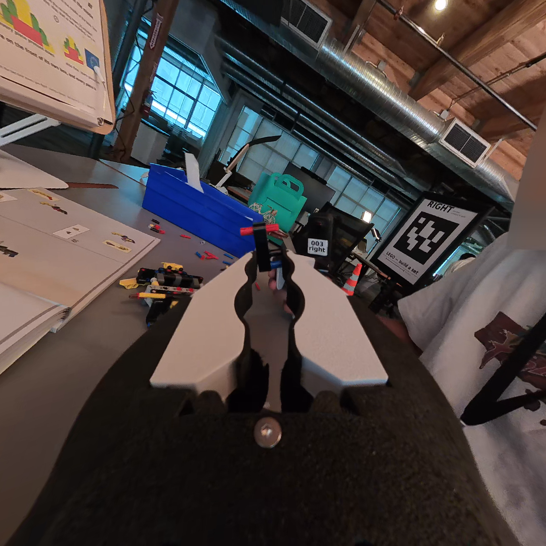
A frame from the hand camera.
At what distance from the camera does the spot at pixel (31, 49) appear? Use cm. Roughly is fine.
29
Checking: how far is the spot at pixel (306, 92) from my camera right now? Use cm. Roughly is fine.
492
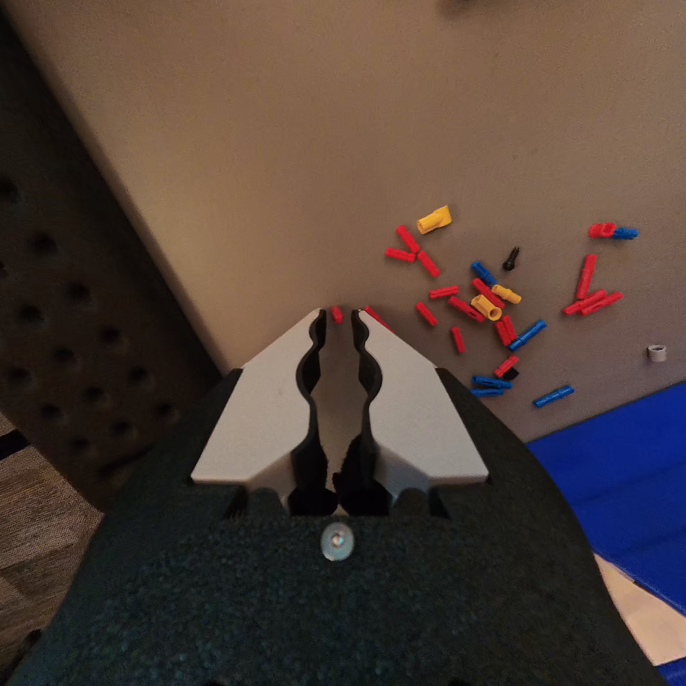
At what distance from the camera does the spot at pixel (539, 308) appear? Use cm. Roughly is fine.
17
Checking: how far is the spot at pixel (328, 150) from my camera right now? Use cm. Roughly is fine.
13
